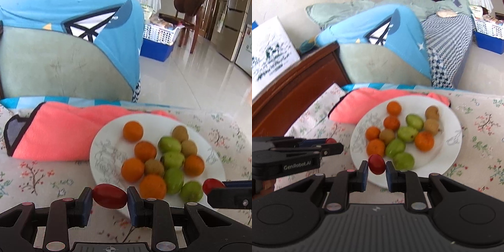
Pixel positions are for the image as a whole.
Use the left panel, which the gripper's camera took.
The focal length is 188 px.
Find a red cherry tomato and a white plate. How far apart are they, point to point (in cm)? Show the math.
Red cherry tomato: at (110, 196), depth ≈ 13.2 cm
White plate: at (106, 148), depth ≈ 26.1 cm
Offset across the image ≈ 3.3 cm
Depth offset = 26.1 - 13.2 = 12.9 cm
Total distance = √(offset across the image² + depth offset²) = √(3.3² + 12.9²) = 13.3 cm
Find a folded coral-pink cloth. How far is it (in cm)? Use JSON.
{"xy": [61, 136], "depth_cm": 26.4}
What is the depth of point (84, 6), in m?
0.27
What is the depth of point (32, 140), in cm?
24.6
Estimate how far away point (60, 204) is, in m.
0.10
